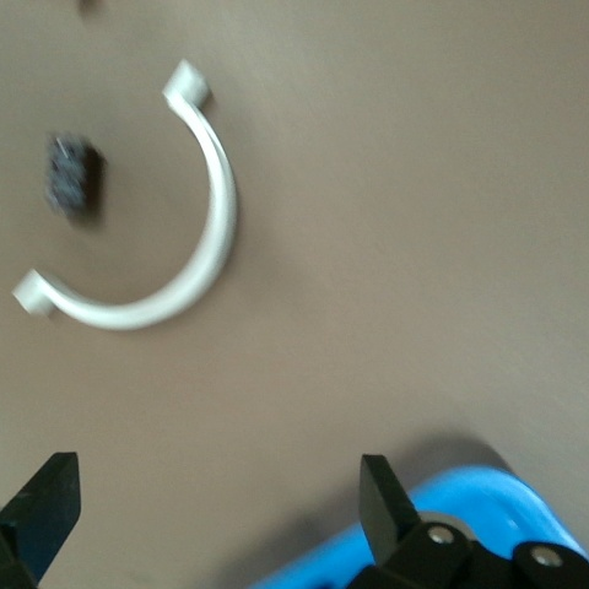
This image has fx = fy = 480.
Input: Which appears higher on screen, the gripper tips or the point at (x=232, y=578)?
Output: The gripper tips.
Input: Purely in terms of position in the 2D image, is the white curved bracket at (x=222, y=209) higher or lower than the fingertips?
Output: Higher.
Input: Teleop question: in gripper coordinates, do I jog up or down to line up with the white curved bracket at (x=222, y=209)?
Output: Up.
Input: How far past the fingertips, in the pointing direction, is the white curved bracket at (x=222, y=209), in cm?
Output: 14.1 centimetres.
